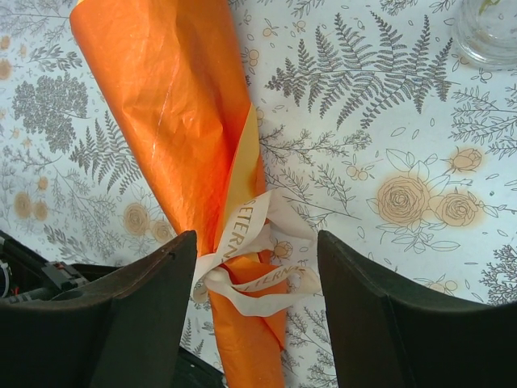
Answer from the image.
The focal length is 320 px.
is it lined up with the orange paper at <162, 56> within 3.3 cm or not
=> no
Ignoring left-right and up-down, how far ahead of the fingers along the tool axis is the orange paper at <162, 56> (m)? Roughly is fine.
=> about 0.14 m
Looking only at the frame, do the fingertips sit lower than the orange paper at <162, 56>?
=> yes
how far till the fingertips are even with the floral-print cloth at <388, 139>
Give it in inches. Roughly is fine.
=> about 5 in
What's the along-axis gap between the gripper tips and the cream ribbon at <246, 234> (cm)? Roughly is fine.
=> about 3 cm
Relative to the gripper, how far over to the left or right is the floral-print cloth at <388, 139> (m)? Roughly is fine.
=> right by 0.11 m
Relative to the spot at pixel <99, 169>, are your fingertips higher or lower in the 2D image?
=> lower
